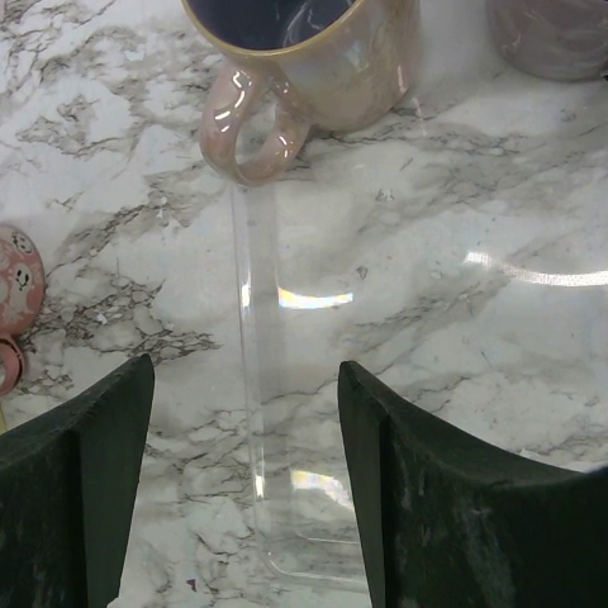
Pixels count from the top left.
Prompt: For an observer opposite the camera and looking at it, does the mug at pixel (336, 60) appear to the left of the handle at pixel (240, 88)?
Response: yes

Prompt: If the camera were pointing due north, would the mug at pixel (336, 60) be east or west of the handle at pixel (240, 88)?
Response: east

